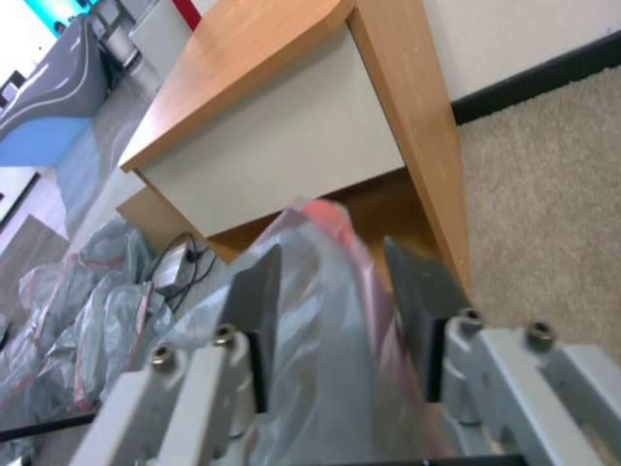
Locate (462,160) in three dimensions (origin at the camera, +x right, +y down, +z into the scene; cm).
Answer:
(32.8, -12.2, 68.0)

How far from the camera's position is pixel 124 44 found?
492.3 centimetres

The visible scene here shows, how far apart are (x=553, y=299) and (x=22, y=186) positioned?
272.84 inches

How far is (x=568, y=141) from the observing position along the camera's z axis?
57.2 cm

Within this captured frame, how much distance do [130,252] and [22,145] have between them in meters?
5.109

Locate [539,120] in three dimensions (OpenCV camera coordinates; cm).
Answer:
(45.1, -17.0, 62.0)

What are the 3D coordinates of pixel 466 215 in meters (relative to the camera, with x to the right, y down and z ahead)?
(0.302, -0.030, 0.615)

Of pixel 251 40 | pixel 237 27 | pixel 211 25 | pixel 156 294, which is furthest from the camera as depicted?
pixel 156 294

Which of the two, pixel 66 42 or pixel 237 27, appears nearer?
pixel 237 27

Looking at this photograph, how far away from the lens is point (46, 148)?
4.791 m

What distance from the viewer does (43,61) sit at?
174.18 inches

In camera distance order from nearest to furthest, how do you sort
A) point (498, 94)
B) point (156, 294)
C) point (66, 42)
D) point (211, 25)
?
point (211, 25), point (498, 94), point (156, 294), point (66, 42)

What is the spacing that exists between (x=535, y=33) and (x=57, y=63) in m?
5.819

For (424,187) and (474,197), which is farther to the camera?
(474,197)

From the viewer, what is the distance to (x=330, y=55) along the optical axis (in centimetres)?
29.4

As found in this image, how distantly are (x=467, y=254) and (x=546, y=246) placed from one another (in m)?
0.118

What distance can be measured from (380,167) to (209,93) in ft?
0.669

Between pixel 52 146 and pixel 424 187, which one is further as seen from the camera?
pixel 52 146

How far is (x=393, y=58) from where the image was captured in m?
0.335

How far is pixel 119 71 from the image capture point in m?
5.119

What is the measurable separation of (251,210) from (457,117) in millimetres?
507

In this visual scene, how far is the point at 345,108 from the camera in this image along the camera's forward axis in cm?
33.1

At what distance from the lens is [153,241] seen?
1247 mm
